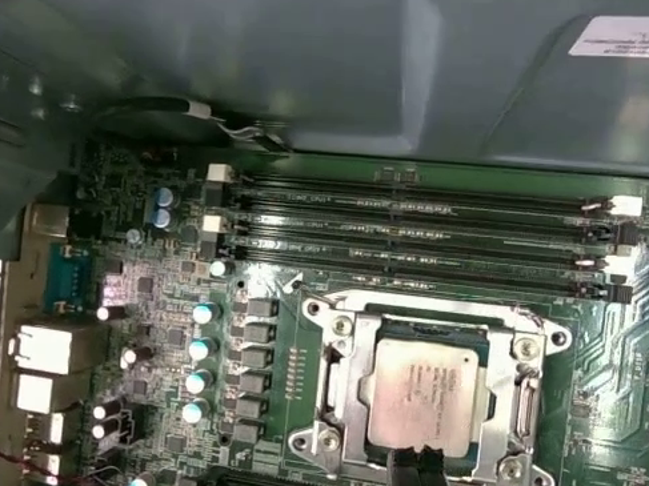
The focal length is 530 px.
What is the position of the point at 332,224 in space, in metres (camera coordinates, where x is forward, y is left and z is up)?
(0.213, -0.003, 0.007)

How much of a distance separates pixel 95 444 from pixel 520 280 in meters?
0.190

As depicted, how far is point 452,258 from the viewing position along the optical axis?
205 millimetres

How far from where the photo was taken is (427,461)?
139 mm

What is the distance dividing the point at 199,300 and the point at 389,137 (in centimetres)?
10.2

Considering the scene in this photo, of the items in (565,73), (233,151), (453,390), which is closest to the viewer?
(565,73)

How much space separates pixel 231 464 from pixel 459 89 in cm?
17.0

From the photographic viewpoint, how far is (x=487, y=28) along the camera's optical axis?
3.95 inches

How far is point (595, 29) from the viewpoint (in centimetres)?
9.7

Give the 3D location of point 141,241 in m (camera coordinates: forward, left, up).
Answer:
(0.224, 0.079, 0.001)

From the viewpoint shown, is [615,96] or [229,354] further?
[229,354]

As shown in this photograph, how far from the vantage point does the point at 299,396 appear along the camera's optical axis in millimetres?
211

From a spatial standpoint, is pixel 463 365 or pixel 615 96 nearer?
pixel 615 96

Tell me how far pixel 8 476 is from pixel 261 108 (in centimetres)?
17.8

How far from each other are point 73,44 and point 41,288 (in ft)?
0.397

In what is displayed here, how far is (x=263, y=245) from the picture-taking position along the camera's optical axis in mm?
215

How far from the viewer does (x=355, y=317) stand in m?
0.204

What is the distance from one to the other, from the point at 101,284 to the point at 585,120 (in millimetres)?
193

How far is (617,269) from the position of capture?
182 millimetres

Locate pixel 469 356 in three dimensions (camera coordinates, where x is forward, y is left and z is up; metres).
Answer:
(0.195, -0.053, -0.042)

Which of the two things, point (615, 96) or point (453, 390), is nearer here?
point (615, 96)

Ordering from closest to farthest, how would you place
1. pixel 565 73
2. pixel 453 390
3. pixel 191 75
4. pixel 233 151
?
pixel 565 73 → pixel 191 75 → pixel 453 390 → pixel 233 151

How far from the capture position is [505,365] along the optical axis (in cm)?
19.4
